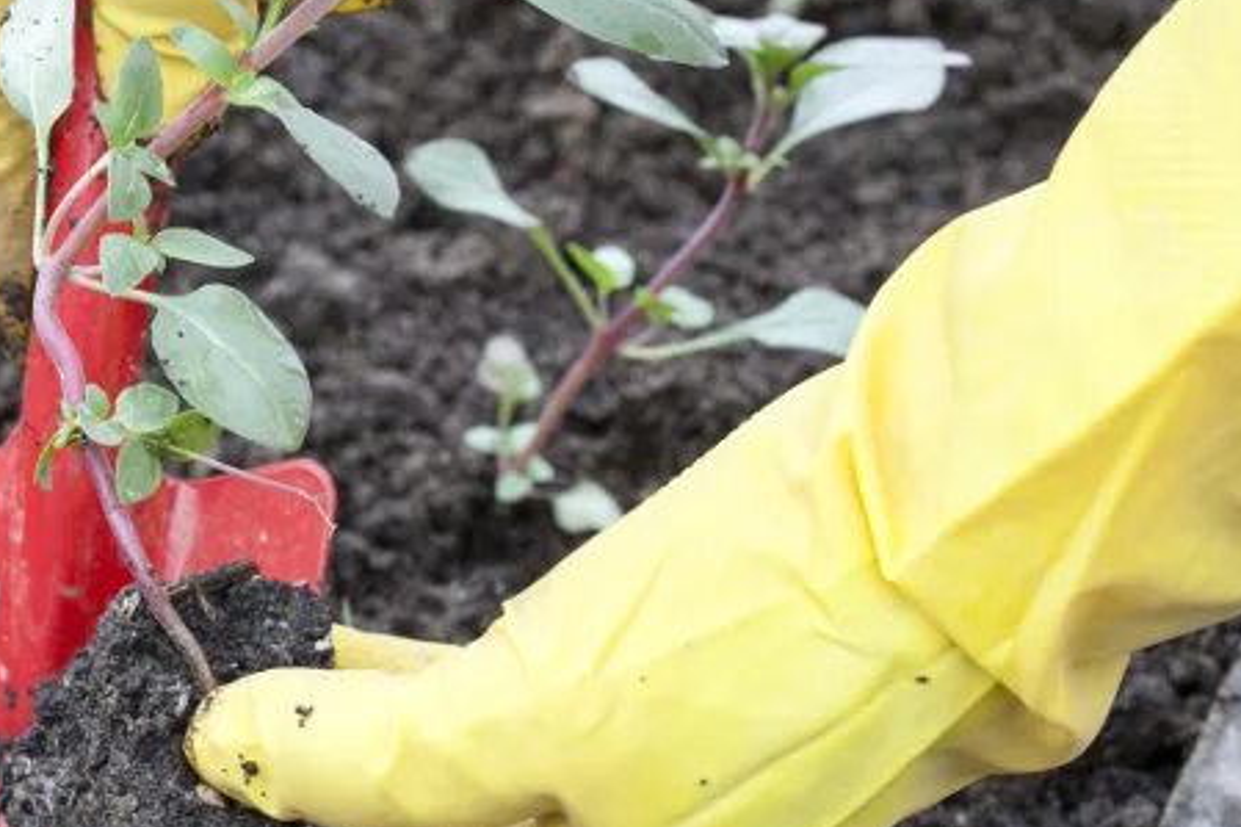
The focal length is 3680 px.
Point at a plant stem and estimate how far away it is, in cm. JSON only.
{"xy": [642, 297], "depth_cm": 77.9}
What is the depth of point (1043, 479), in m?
0.568
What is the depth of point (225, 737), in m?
0.626
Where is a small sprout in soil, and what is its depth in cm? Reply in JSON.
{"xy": [661, 300], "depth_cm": 78.6}
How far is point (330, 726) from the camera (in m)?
0.612
